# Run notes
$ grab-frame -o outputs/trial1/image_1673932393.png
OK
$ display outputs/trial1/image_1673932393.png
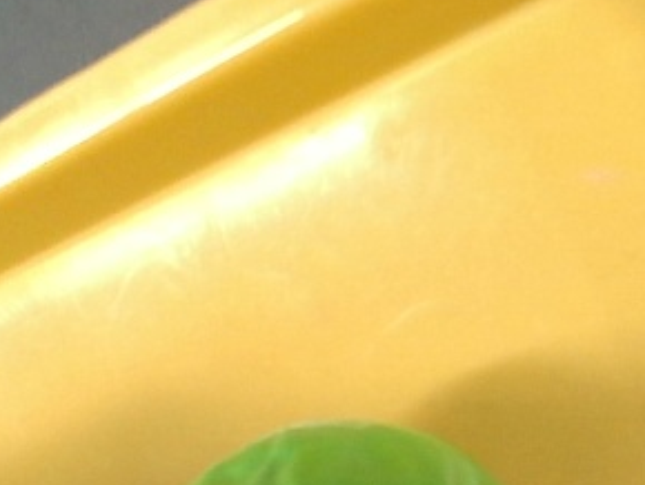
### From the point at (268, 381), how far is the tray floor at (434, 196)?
5.8 centimeters.

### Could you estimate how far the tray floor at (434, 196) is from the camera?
18.5 centimeters.

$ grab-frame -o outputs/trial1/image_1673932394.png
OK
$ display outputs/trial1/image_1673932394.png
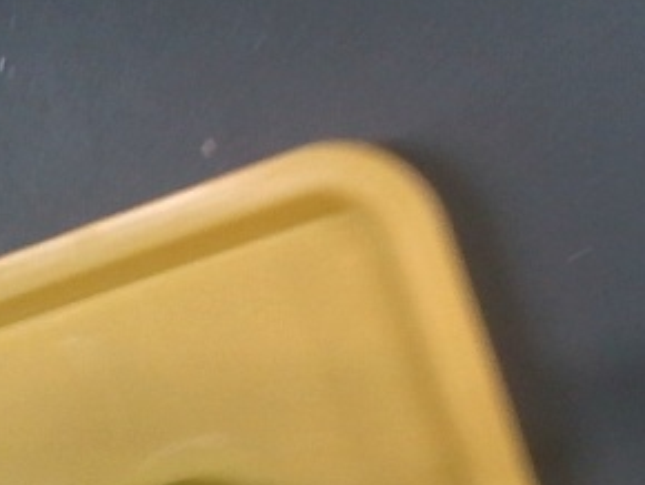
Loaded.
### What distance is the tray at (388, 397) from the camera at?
29.9 centimeters.

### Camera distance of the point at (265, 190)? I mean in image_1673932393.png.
19.7 centimeters.

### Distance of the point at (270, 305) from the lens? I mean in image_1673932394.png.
30.2 centimeters.

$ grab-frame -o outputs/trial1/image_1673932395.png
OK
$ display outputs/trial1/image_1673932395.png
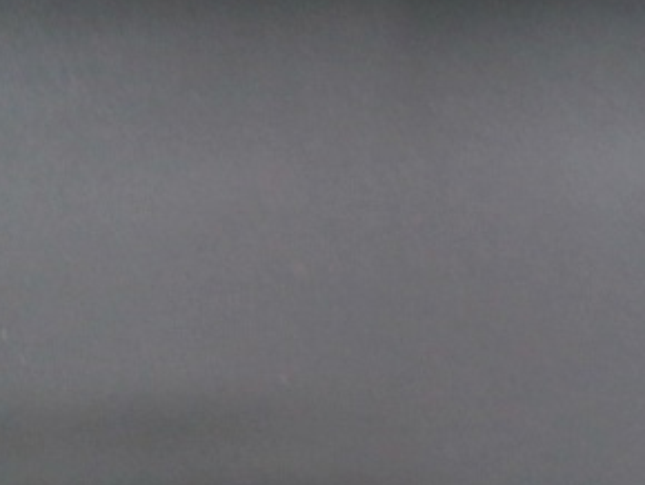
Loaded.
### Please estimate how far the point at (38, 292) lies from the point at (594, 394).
32.3 centimeters.

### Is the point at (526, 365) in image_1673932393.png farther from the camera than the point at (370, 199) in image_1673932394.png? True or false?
False.

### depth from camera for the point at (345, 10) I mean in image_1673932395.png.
47.8 centimeters.

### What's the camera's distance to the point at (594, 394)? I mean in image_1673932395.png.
47.4 centimeters.

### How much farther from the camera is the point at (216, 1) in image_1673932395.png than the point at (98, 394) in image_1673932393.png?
27.0 centimeters.

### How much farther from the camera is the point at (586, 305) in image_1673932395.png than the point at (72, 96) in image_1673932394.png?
16.6 centimeters.

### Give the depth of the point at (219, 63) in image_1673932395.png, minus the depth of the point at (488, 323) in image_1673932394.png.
19.6 centimeters.

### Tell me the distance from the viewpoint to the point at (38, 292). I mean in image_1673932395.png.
50.4 centimeters.

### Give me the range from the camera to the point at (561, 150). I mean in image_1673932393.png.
17.6 centimeters.

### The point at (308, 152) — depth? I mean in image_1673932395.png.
48.4 centimeters.

